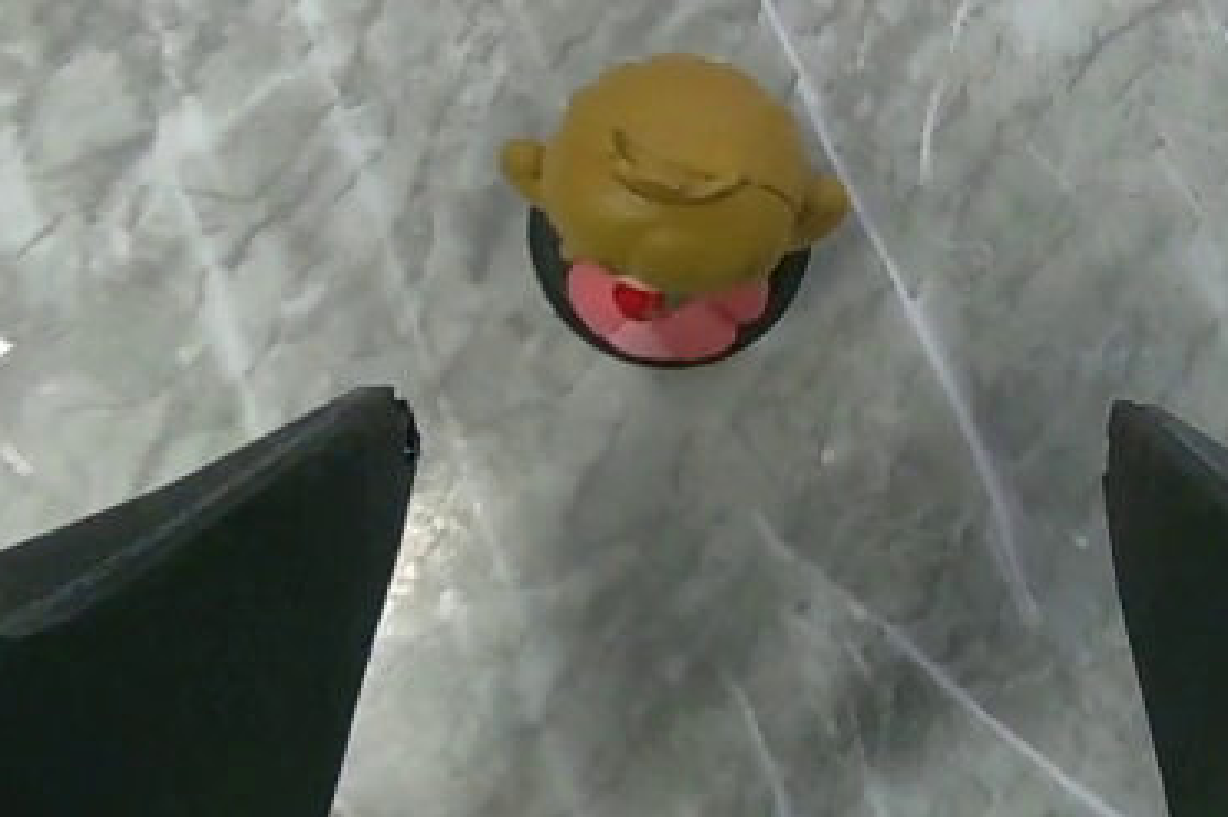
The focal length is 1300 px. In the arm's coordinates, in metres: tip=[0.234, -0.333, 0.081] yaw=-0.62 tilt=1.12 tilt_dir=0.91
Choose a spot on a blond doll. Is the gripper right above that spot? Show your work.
Blond doll: at (673, 216)
Spot straight below the gripper: (731, 475)
Error right in the picture ≈ -0.011 m
Error up in the picture ≈ 0.027 m
Picture right, in the arm's axes = (cos(yaw), sin(yaw)) = (cos(-0.62), sin(-0.62)) = (0.814, -0.581)
Picture up, in the arm's axes = (-sin(yaw), cos(yaw)) = (0.581, 0.814)
Move = error right × picture right + error up × picture up = -0.011 × (0.814, -0.581) + 0.027 × (0.581, 0.814) = (0.007, 0.028) m
Goal = tip + move = (0.234, -0.333) + (0.007, 0.028) = (0.241, -0.305) m
Length of the move = √(0.007² + 0.028²) = 0.029 m
Lined up (within 0.02 m)? 0.029 ≥ 0.02, so no
